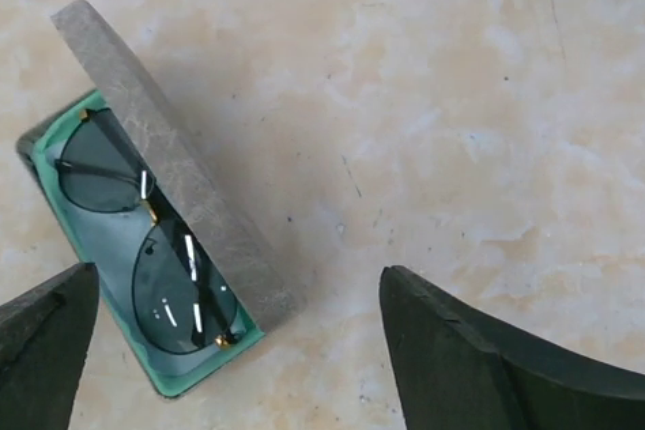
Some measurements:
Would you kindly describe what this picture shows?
A pair of dark-lensed sunglasses lies in a partly open grey case with a green lining on a beige, marbled surface, with two dark gripper fingers at the lower edge.
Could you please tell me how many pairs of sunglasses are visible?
There is one pair of sunglasses.
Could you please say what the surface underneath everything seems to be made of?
Stone or tile, with a marbled look
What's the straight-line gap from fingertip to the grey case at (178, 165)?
6.6 cm
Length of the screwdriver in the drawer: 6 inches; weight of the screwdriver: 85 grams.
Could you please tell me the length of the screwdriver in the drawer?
The screwdriver in the drawer is 6 inches long.
